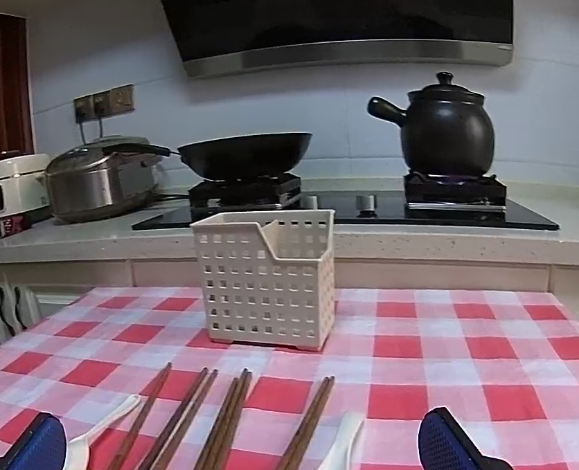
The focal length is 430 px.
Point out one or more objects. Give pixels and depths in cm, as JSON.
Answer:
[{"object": "chopsticks", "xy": [212, 464], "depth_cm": 27.9}]

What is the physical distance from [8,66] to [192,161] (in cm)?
109.9

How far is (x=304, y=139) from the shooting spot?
0.91 m

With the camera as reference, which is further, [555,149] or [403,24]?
[555,149]

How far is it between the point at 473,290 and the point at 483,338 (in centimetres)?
17.5

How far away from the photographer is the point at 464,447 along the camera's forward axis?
0.09m

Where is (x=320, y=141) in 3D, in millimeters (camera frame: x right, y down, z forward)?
(91, -270, 1215)

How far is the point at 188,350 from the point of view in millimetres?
484

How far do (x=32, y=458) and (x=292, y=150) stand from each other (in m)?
0.86

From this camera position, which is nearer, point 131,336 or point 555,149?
point 131,336

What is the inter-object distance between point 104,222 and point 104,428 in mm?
763

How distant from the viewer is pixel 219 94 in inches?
49.02

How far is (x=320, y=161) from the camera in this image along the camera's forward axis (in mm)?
1225

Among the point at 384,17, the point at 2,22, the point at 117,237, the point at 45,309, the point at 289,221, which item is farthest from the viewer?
the point at 2,22

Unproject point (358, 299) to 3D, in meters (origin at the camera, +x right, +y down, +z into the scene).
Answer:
(0.102, 0.093, 0.620)

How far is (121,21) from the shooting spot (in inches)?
49.55

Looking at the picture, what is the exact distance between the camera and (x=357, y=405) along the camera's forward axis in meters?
0.36

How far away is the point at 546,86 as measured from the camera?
1.03m
